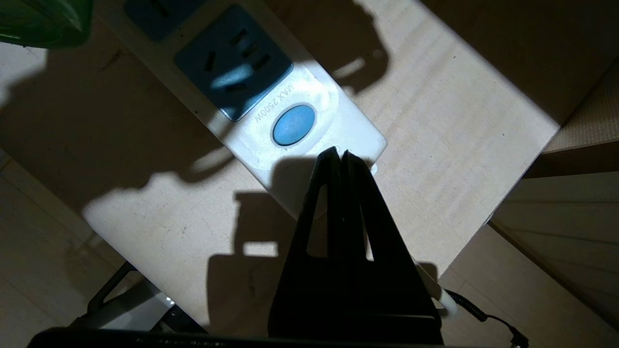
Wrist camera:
Tell me how wide the round blue button is.
1.4 cm
Depth estimate for the round blue button, please.
14.0 cm
longest dimension the round blue button
2.3 cm
